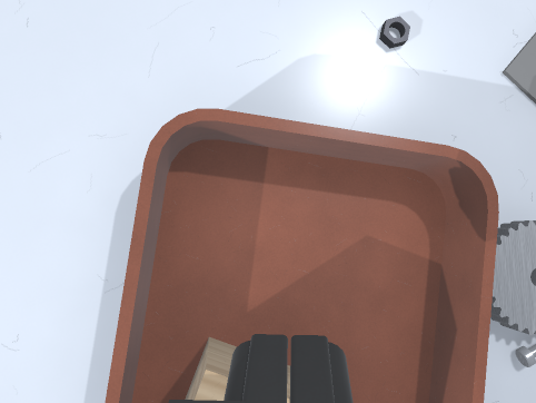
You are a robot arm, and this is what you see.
Tell me the sideways offset of the nut at column 399, row 27 relative to the end effector. (in cm) Positive means right.
=> +5.4
What's the sideways correction so the jaws line up with the point at column 304, row 101? (in cm) Count right as positive.
=> +0.6
Whether the point at column 380, row 182 is to the gripper's right. (yes/no)
=> Yes
From the wrist camera view, how far is the point at column 279, row 185 from the fingertips? (in cm)
=> 10.7
how far forward must the claw go to be level with the nut at column 399, row 27
(in cm)
=> 14.5
What advance is still needed to bring the fingertips level with the point at column 380, row 182? (in cm)
=> 11.2
